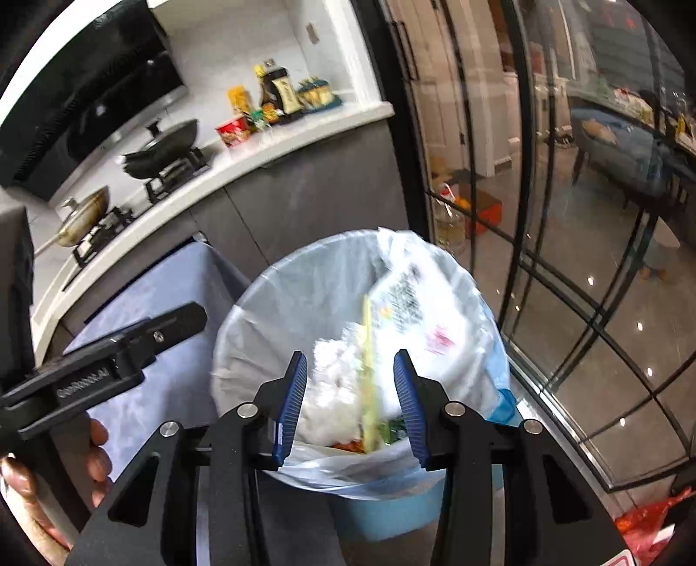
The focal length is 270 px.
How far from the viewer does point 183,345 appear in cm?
26.2

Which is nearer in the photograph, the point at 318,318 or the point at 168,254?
the point at 318,318

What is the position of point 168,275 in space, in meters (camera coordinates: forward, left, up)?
(0.395, 0.316, 0.030)

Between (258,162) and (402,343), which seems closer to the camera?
(402,343)

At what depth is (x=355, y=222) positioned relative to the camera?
0.86 meters

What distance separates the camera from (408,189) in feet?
2.86

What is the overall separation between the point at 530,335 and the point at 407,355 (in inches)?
31.55

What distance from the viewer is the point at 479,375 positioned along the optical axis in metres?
0.16

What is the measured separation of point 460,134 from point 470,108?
9.6cm

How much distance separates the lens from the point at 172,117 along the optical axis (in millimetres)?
791

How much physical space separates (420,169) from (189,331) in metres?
0.90

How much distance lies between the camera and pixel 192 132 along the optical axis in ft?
2.21

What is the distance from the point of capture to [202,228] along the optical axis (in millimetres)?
658

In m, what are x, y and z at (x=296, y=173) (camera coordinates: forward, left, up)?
(0.686, 0.147, 0.329)

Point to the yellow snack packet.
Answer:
[372,392]

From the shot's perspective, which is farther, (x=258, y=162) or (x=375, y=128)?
(x=375, y=128)

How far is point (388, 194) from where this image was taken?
2.783 feet

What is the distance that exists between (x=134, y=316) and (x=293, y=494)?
37.1cm
